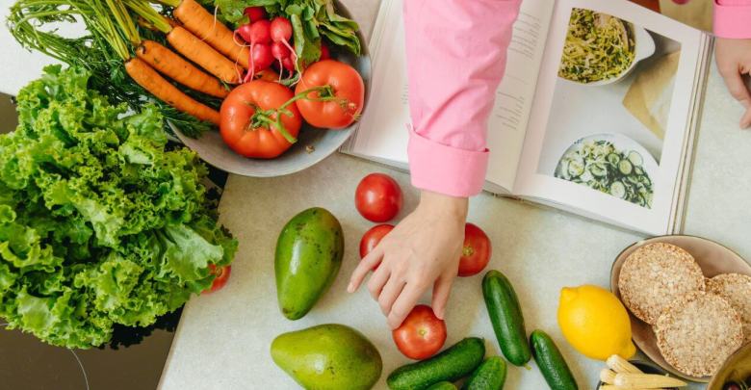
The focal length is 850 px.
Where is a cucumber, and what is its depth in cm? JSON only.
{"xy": [505, 318], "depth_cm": 100.6}
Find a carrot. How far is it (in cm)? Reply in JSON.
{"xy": [168, 91], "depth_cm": 98.1}
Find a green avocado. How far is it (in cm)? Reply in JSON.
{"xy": [307, 260], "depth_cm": 97.6}
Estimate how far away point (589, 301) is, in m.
0.986
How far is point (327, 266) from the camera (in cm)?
99.0
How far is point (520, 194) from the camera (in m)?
1.060
